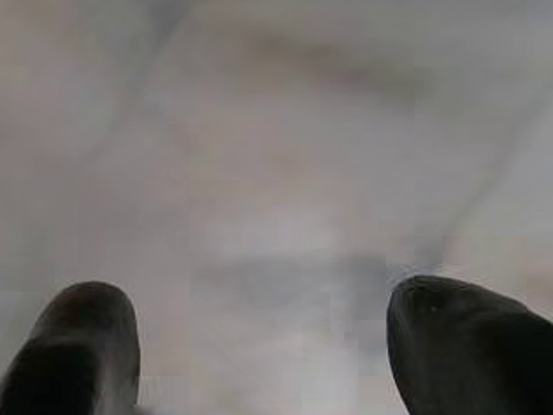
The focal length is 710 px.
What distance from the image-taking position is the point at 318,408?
60.4 centimetres

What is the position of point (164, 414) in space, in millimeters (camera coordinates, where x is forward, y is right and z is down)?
(591, -97, 179)

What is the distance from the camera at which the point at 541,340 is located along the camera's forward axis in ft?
0.248

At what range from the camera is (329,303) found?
62.6 centimetres

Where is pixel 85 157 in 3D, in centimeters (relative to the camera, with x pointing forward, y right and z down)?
(64.7, -18.0, -4.7)

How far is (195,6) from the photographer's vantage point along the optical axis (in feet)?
2.367

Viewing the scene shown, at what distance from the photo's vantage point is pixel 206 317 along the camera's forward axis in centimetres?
61.3

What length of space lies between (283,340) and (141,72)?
0.946ft

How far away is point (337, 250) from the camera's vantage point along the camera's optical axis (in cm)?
64.0

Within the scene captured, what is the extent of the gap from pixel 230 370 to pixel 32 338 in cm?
54.5

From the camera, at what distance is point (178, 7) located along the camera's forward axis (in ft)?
2.347

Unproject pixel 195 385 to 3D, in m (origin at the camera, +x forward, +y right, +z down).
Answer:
(0.599, -0.071, 0.155)

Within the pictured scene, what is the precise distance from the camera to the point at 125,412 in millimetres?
87

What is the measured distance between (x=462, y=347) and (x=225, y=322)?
544 millimetres

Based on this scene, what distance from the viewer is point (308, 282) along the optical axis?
629 millimetres
